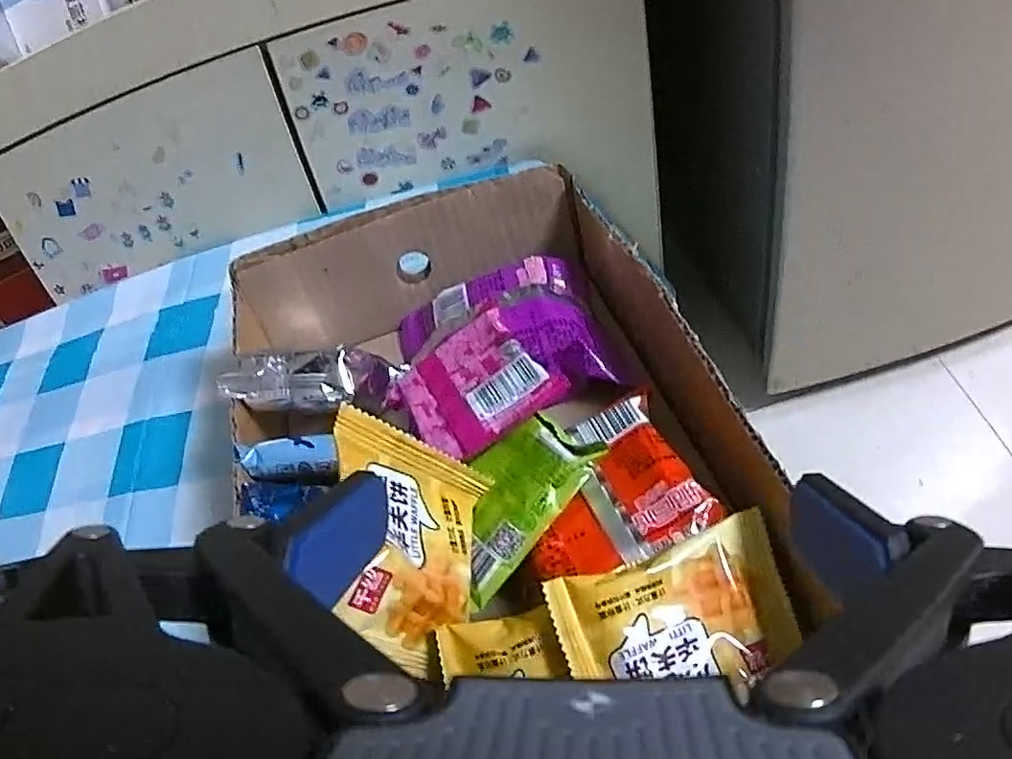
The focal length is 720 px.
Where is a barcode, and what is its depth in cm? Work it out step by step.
Pixel: (520, 377)
Endpoints: (474, 413), (536, 362)
Size in the image = sqrt((536 - 474)^2 + (413 - 362)^2) = 80 px
Physical size: about 3.3 cm
Distance from the camera = focal length * physical size / size in the image = 720 * 3.3 / 80 = 29.7 cm
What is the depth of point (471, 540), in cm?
24.9
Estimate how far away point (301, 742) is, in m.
0.047
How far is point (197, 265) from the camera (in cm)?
48.9
